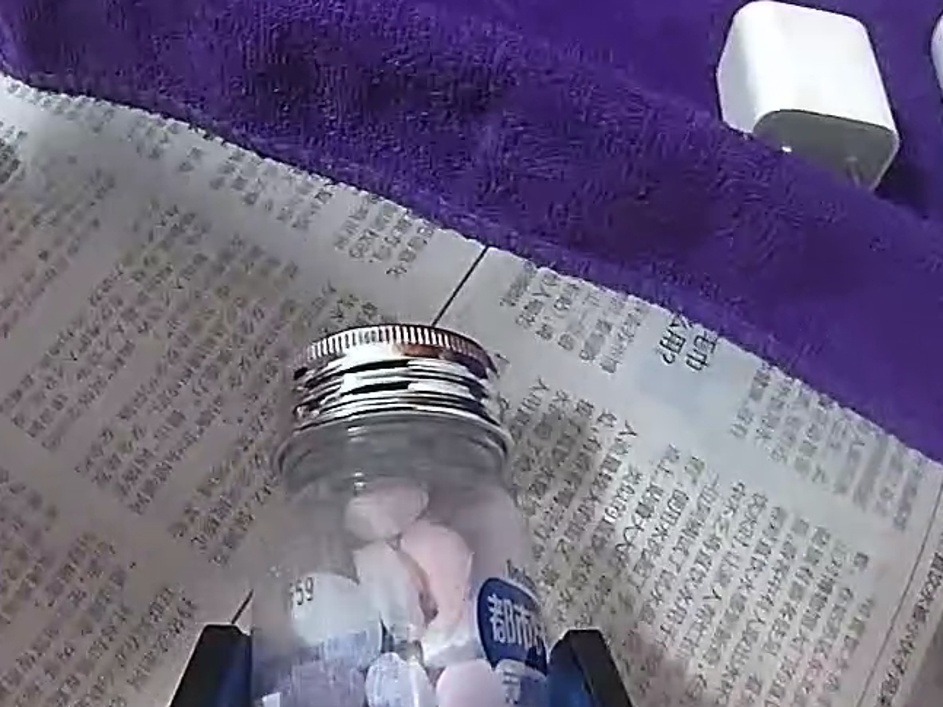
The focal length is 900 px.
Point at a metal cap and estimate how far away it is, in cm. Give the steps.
Location: (370, 372)
Edge pixels: (293, 390), (493, 386)
Size in pixels = √((493 − 293)² + (390 − 386)²) = 200 px
Real size ≈ 2.7 cm
Depth = focal length × real size ÷ size in pixels = 900 × 2.7 ÷ 200 = 12.2 cm
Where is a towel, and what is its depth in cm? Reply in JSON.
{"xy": [395, 43], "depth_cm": 12.9}
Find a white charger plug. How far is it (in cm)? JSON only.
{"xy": [800, 82], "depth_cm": 13.2}
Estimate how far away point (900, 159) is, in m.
0.157
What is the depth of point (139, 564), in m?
0.134
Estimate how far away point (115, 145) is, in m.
0.169
